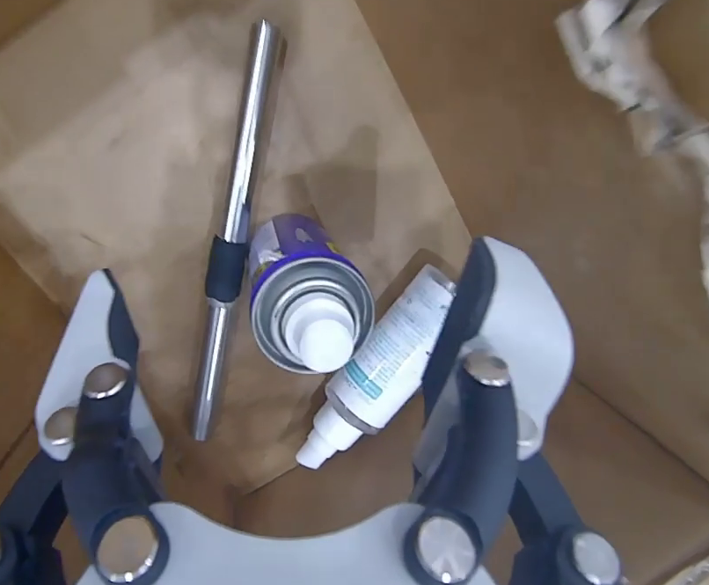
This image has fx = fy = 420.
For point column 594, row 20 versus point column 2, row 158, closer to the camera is point column 594, row 20.
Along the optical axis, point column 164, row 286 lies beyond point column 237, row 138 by 34 millimetres.
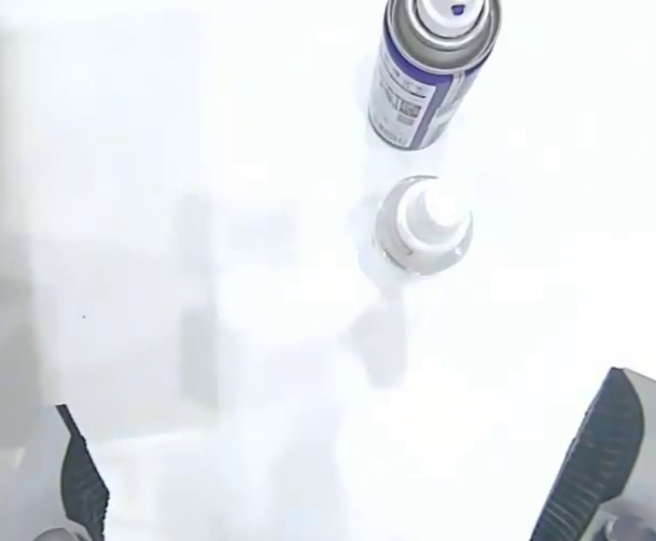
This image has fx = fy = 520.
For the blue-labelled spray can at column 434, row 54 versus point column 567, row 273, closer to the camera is the blue-labelled spray can at column 434, row 54.
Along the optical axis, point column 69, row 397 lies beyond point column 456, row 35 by 98 millimetres.
